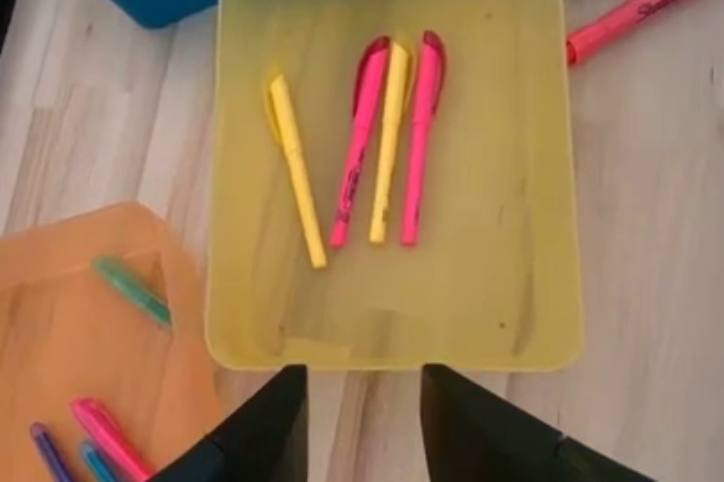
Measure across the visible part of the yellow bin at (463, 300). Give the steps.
Physical size ≈ 21.4 cm
Opposite edges: (215, 169), (571, 169)
Size in pixels = 571 − 215 = 356 px
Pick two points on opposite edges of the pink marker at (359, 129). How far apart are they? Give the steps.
Physical size ≈ 13.8 cm
Opposite edges: (336, 247), (378, 37)
Size in pixels = √((378 − 336)² + (247 − 37)²) = 214 px
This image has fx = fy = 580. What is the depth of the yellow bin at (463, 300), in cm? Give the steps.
Distance = focal length × physical size / size in pixels = 580 × 21.4 / 356 = 34.9 cm
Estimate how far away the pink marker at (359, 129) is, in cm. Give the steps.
Distance = focal length × physical size / size in pixels = 580 × 13.8 / 214 = 37.4 cm
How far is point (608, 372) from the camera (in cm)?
33.1
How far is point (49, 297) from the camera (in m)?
0.385
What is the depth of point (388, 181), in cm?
35.7
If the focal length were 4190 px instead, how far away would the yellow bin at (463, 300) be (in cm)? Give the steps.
Distance = focal length × physical size / size in pixels = 4190 × 21.4 / 356 = 251.9 cm
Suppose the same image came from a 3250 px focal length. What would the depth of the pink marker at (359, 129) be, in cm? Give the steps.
Distance = focal length × physical size / size in pixels = 3250 × 13.8 / 214 = 209.6 cm
